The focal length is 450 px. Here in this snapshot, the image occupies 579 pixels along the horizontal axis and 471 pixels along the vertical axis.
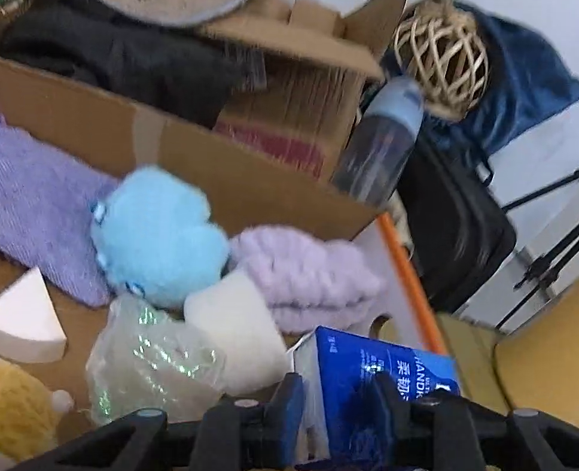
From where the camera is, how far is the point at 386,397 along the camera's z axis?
11.8 centimetres

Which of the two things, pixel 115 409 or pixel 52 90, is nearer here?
pixel 115 409

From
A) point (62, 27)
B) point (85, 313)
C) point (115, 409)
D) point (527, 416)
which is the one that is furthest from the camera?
point (62, 27)

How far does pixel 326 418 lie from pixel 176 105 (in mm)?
248

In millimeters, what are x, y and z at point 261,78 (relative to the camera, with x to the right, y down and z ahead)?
(-31, -161, 441)

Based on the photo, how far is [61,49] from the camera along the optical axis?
10.95 inches

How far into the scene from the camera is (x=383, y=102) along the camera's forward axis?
49.7 centimetres

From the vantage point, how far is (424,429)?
0.314 ft

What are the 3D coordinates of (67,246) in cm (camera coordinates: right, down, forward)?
(-11.4, 0.3, 20.9)

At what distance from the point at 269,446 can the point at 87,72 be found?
28.7cm

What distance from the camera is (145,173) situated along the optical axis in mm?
246

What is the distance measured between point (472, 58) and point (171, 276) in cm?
64.5

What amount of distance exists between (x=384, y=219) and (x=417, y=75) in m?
0.47

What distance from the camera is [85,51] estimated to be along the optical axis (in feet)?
0.91

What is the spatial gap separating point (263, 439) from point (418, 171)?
0.44m

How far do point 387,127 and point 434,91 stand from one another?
0.896ft

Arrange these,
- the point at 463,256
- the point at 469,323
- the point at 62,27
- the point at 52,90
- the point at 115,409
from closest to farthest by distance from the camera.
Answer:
the point at 115,409 → the point at 52,90 → the point at 62,27 → the point at 463,256 → the point at 469,323

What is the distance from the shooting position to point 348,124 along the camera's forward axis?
476 mm

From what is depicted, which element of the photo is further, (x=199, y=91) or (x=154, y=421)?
(x=199, y=91)

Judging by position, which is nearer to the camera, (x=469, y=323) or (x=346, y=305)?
(x=346, y=305)

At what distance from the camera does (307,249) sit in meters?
0.28

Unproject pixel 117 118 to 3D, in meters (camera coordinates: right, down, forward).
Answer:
(-0.105, -0.072, 0.252)

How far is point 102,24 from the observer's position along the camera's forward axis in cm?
29.1
